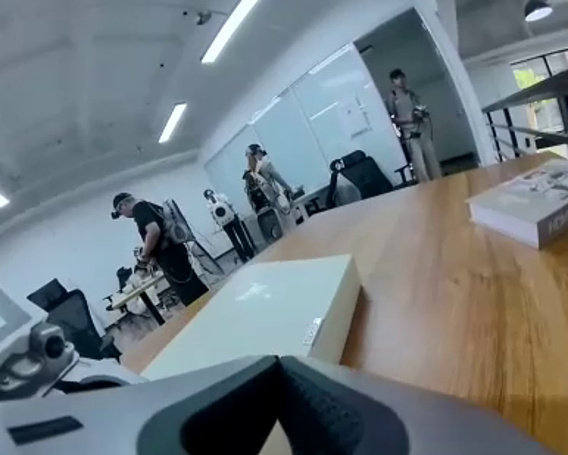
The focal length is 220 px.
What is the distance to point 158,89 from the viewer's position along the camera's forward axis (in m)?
3.295

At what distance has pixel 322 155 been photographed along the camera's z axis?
3214mm

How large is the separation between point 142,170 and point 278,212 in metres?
3.490

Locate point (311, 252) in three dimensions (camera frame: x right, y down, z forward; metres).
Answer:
(0.077, 0.070, 0.616)

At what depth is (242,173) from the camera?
4450 mm

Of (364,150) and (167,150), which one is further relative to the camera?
(167,150)

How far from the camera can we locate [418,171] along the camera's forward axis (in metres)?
2.658

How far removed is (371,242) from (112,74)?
4.019 m

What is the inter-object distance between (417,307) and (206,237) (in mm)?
5206

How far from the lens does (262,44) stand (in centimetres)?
294.4

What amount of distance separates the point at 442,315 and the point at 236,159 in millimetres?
4588

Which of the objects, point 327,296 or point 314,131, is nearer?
point 327,296

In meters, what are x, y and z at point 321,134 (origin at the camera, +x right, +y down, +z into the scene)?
(0.540, -1.345, 3.090)

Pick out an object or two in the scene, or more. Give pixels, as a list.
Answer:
- box [265,304]

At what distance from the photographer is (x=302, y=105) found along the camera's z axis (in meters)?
3.070

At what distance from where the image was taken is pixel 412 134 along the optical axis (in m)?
2.506

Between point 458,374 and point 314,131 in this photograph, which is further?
point 314,131

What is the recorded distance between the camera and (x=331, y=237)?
2.147 feet
